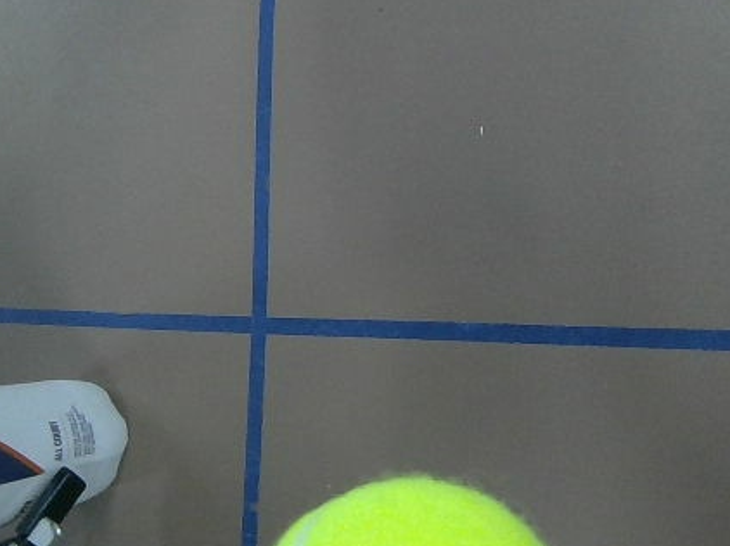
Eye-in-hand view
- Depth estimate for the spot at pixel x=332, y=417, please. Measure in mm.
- 454 mm from the camera.
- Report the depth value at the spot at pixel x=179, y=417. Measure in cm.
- 48.6 cm from the camera.
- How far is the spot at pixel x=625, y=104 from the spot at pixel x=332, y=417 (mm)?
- They're about 231 mm apart.
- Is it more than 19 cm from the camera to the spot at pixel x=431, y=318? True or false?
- True.
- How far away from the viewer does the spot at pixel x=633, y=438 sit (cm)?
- Estimated at 40.2 cm.
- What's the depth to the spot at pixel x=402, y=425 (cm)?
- Looks like 44.0 cm.
